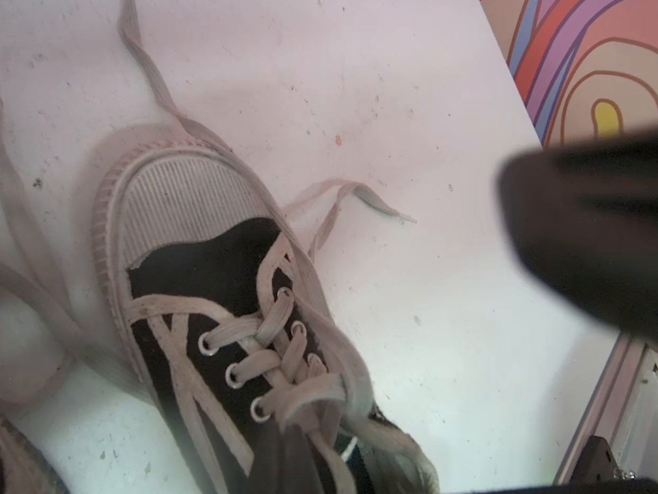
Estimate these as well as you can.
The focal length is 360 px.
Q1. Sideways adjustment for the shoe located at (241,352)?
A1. left 1.4 centimetres

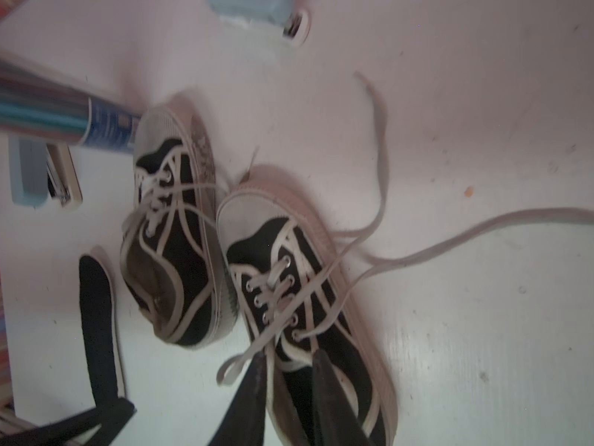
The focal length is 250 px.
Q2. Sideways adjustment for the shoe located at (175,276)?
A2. left 10.8 centimetres

